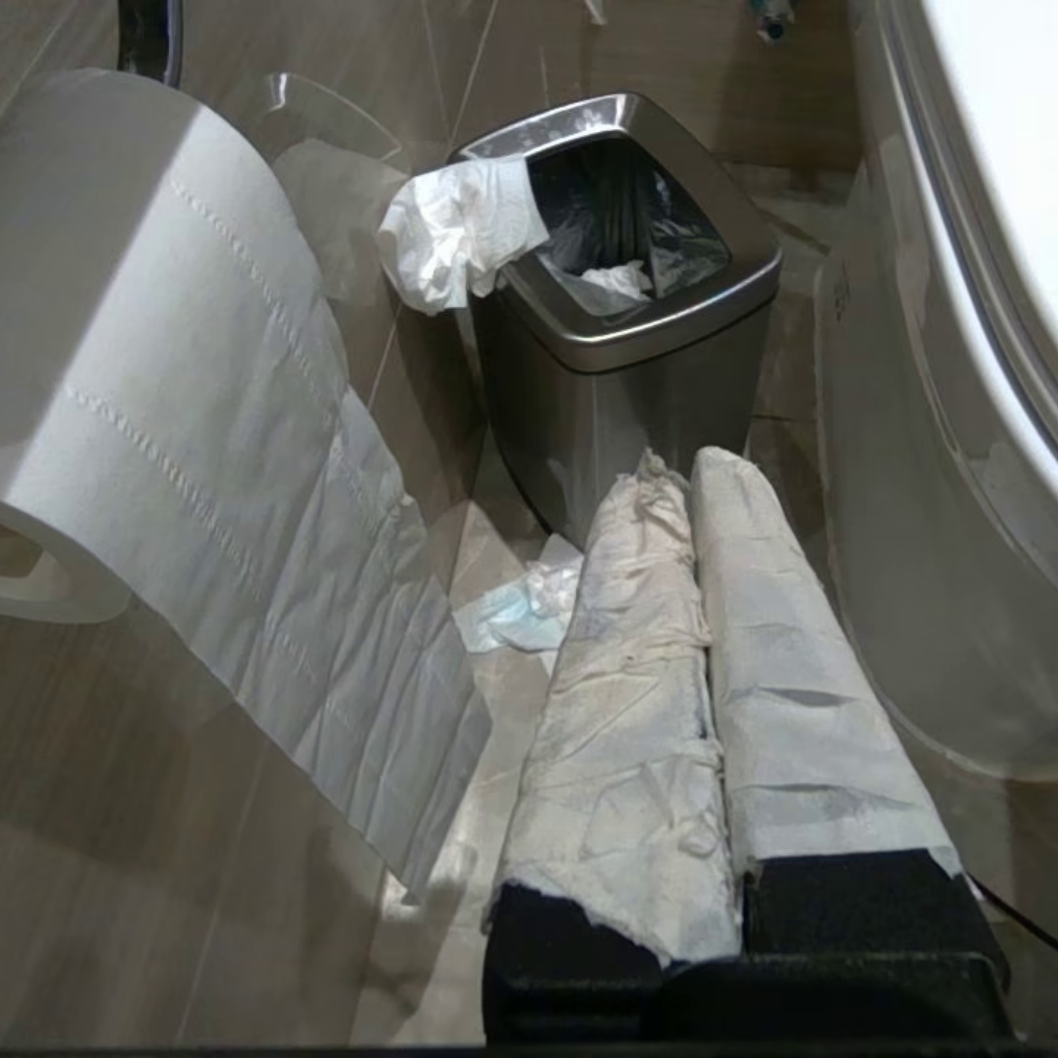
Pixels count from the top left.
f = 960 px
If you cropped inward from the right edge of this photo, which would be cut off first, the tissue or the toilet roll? the tissue
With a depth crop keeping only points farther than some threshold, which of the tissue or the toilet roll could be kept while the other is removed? the tissue
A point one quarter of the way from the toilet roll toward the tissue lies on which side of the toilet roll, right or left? right
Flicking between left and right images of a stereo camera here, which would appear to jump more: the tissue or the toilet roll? the toilet roll
